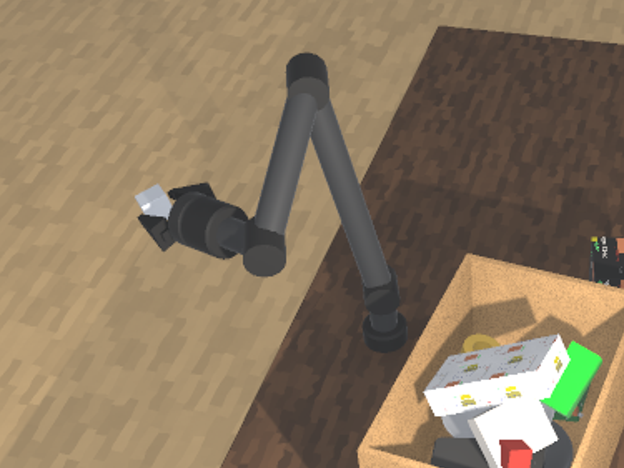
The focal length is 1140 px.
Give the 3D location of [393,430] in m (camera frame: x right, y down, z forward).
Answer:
(0.103, 0.251, 1.453)

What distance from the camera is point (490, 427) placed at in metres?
1.38

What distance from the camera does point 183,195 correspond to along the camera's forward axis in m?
1.55

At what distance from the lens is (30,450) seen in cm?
267.6

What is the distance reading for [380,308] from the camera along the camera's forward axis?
1.73 meters

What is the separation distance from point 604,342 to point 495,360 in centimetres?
24.4

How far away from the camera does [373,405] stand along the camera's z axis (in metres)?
1.71

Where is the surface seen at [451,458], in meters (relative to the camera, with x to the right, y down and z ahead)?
(0.176, 0.286, 1.434)

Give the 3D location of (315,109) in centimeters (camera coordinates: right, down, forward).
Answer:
(0.5, -15.9, 149.3)

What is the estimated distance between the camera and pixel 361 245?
166.2 cm

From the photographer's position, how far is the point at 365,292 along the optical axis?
1.73 metres

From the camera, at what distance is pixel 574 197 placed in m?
2.03

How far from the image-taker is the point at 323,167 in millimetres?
1580
